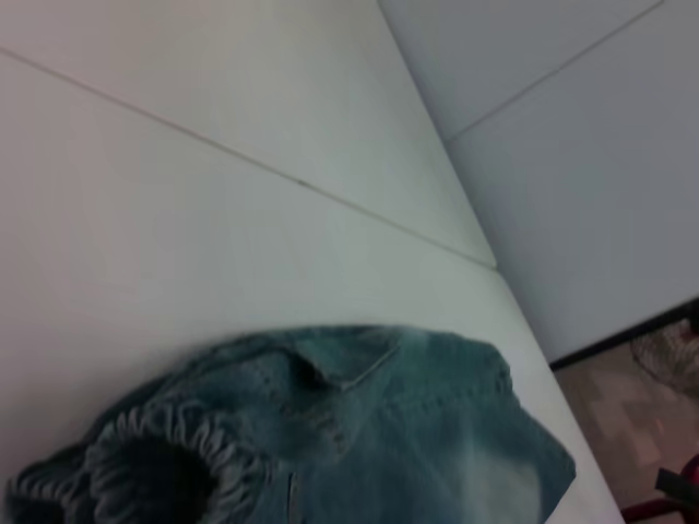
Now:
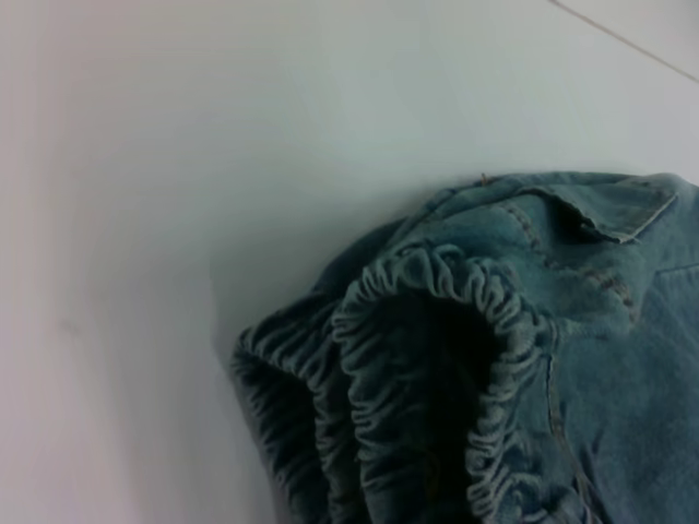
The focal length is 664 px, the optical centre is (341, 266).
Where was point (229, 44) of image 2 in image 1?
[20, 234]
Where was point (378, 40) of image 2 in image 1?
[157, 225]
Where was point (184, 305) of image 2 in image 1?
out of view
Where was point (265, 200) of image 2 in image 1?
[47, 364]
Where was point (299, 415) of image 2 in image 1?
out of view
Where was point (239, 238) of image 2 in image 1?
[20, 399]
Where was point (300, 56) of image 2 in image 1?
[85, 241]
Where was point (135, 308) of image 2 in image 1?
out of view
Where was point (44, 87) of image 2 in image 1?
out of view
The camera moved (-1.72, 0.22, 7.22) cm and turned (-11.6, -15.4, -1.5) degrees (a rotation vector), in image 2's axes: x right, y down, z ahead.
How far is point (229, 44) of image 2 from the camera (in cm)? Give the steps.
Same point in image 1: (20, 234)
Lens distortion: small
Corrected for the turn = (20, 234) rotated by (11.6, 15.4, 1.5) degrees = (216, 98)
Shift in y = 98 - 44 = 54 px
Pixels from centre = 98 - 266 = -168 px
Depth = (focal length * move down - pixels from centre * move ahead) / shift = (664 * 0.22 - (-168) * 7.22) / 54 = (146.08 - (-1212.96)) / 54 = 1359.04 / 54 = 25.2 cm
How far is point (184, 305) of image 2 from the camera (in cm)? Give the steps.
Same point in image 1: out of view, so can't triangulate
Depth: about 20.2 cm
